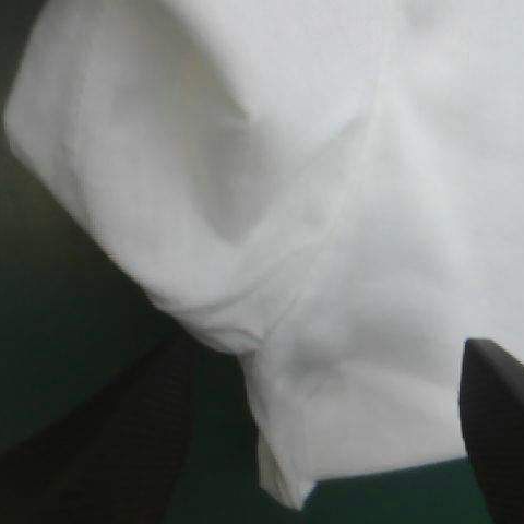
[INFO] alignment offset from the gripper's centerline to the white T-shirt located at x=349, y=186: 1 cm right; 3 cm up
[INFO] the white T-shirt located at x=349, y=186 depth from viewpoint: 14 cm
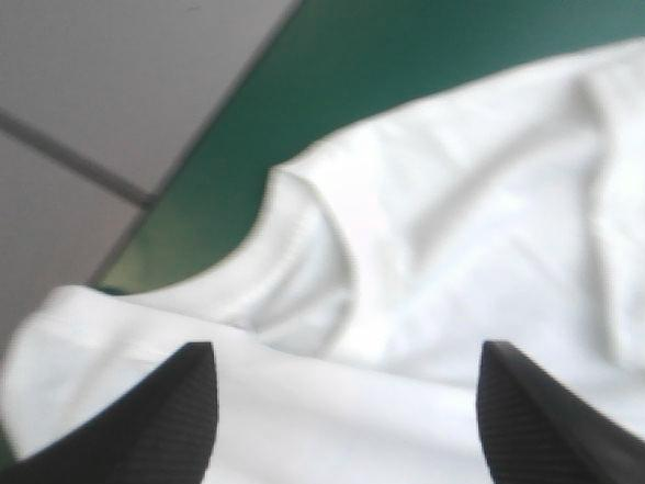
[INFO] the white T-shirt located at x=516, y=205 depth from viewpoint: 30 cm
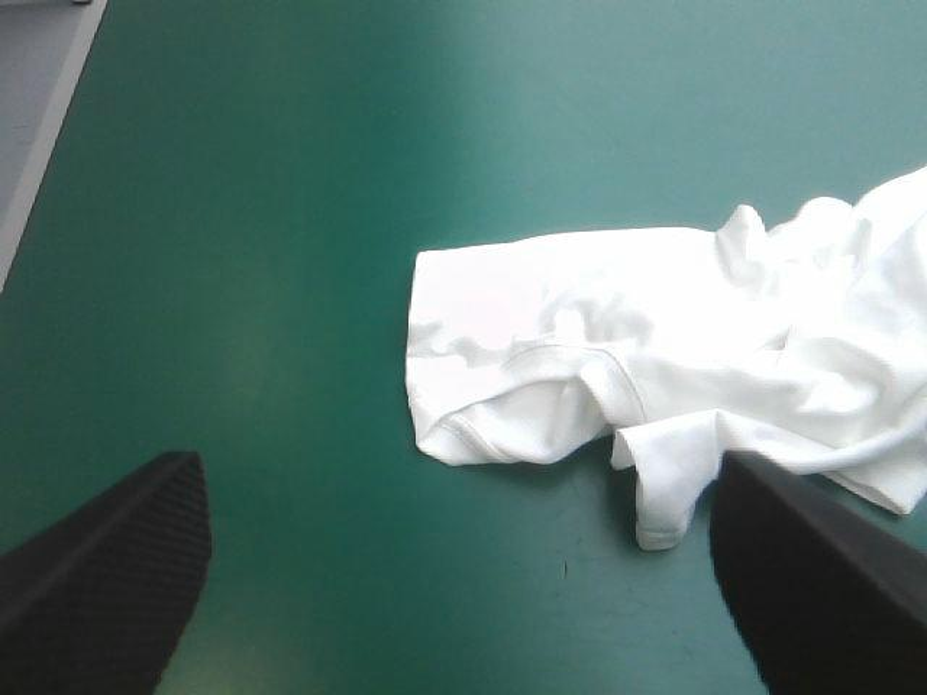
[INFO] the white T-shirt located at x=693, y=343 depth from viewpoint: 41 cm
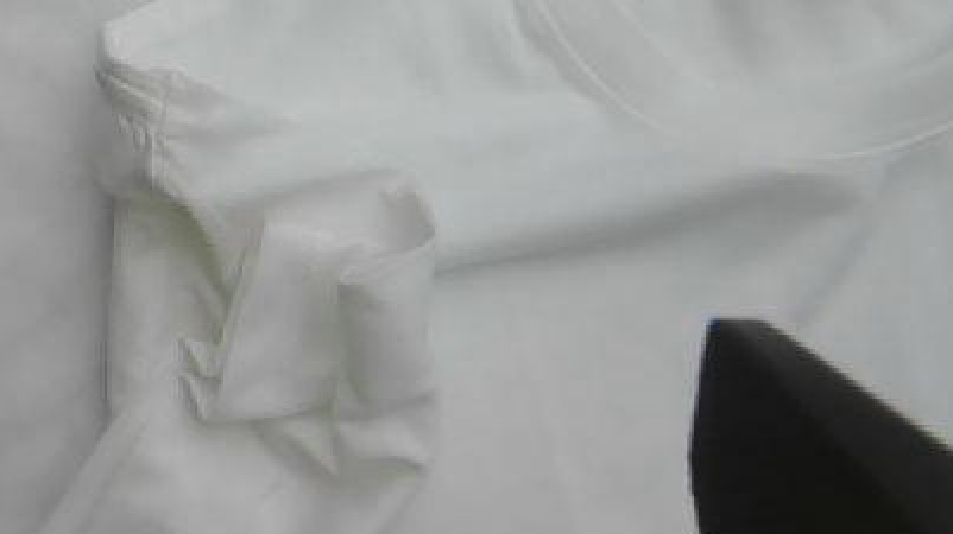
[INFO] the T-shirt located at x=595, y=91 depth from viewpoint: 33 cm
